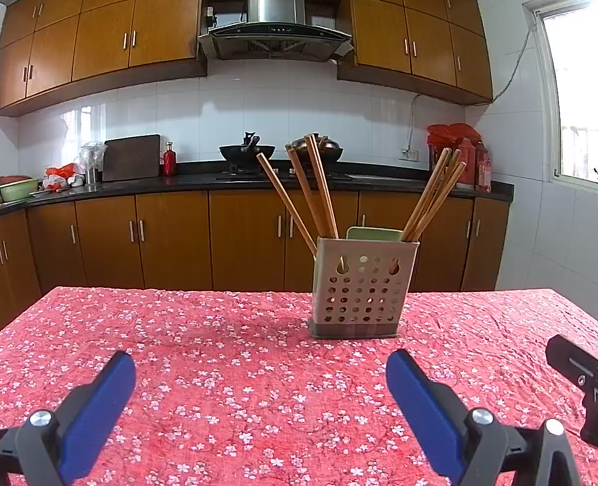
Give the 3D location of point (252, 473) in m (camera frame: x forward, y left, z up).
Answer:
(0.187, 0.032, -0.181)

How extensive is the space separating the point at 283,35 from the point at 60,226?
1.61m

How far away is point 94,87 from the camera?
1.47 metres

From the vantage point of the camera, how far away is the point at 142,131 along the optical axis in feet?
5.74

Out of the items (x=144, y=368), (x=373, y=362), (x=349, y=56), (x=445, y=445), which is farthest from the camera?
(x=349, y=56)

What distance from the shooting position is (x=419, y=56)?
5.120ft

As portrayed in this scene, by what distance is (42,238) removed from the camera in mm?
1270

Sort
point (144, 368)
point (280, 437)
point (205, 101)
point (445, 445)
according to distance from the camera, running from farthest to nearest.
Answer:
1. point (205, 101)
2. point (144, 368)
3. point (280, 437)
4. point (445, 445)

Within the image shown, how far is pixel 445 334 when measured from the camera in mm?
414

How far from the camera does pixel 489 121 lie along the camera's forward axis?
1.80 meters

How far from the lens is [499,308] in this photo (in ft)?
1.64

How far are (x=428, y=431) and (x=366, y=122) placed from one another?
7.073 ft

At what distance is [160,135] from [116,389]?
6.710 feet

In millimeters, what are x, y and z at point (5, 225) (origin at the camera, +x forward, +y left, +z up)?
(1022, 1507, 141)

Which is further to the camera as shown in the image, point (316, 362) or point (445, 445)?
point (316, 362)

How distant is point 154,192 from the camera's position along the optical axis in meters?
1.34

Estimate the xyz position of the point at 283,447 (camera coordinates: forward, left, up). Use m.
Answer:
(0.218, 0.009, -0.174)

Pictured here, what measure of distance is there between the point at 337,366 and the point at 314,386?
48 millimetres

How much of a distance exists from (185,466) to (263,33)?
69.64 inches

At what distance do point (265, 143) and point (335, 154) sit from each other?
51.2 centimetres

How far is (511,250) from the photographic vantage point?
1.69 m

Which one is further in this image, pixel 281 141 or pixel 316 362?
pixel 281 141
